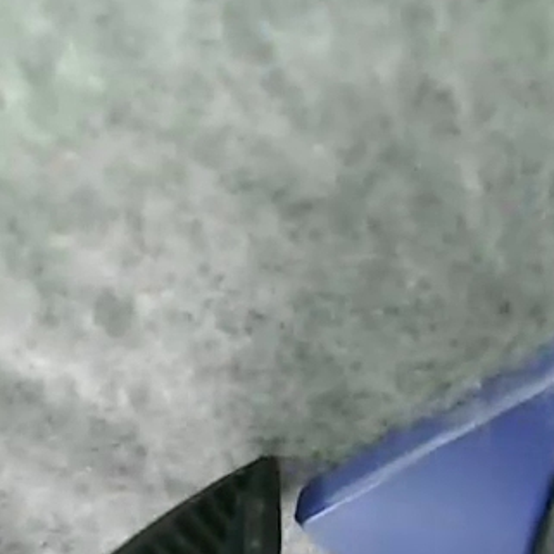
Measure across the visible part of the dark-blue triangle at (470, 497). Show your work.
Real span ≈ 2.9 cm
Edge pixels: (347, 461), (540, 518)
Span in pixels = sqrt((540 - 347)^2 + (518 - 461)^2) = 201 px
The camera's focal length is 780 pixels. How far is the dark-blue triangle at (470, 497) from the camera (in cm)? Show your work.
Depth = focal length * real span / span in pixels = 780 * 2.9 / 201 = 11.3 cm
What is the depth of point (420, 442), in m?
0.110
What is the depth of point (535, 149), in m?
0.085
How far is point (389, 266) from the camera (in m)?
0.095
